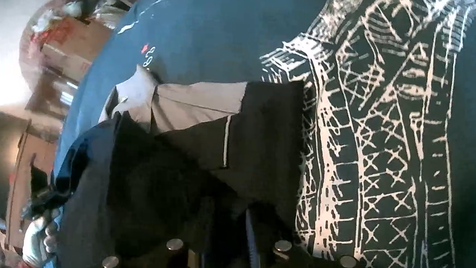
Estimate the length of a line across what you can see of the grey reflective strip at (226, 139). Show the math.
Physical size ~ 3.6 cm
Edges: (224, 167), (229, 115)
Apparent size = sqrt((229 - 224)**2 + (167 - 115)**2) = 52 px
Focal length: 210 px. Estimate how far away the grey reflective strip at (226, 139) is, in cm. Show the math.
Distance from the camera = focal length * physical size / apparent size = 210 * 3.6 / 52 = 14.5 cm
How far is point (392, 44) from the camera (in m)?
0.085
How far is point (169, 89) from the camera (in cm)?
22.1
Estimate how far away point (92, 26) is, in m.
1.344
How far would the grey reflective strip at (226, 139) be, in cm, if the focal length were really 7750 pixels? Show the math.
Distance from the camera = focal length * physical size / apparent size = 7750 * 3.6 / 52 = 536.5 cm
